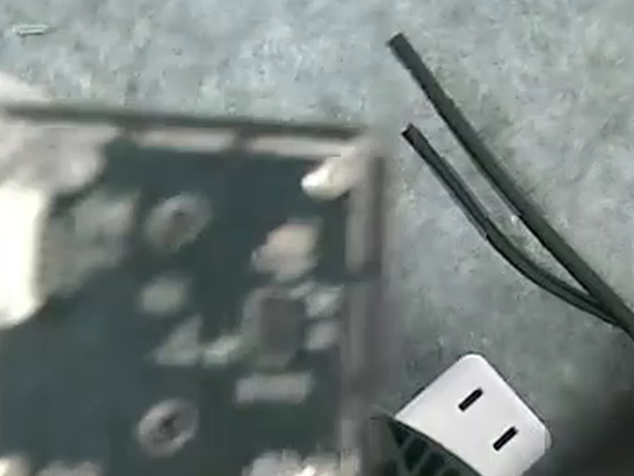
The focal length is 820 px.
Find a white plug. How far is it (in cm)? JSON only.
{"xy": [469, 411], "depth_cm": 20.7}
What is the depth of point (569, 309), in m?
0.220
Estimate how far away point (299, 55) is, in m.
0.241
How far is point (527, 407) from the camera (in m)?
0.207
